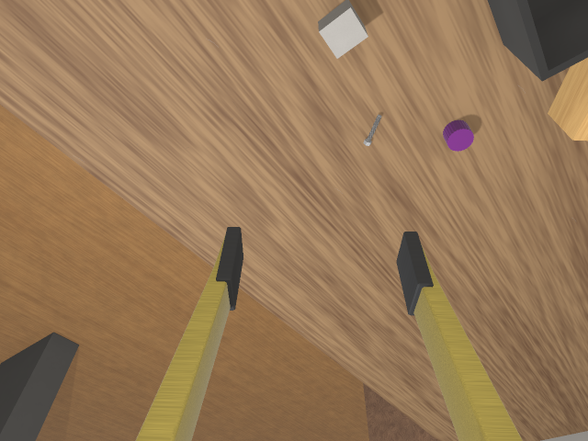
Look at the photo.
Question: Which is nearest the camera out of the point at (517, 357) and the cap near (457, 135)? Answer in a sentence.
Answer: Comparing how far the point at (517, 357) and the cap near (457, 135) are from the camera, the nearer is the cap near (457, 135).

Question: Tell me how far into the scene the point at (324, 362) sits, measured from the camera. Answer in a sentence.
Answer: The estimated depth of the point at (324, 362) from the camera is 2109mm.

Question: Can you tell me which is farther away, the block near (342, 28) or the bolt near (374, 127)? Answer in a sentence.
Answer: Comparing the block near (342, 28) with the bolt near (374, 127), the object at greater depth is the bolt.

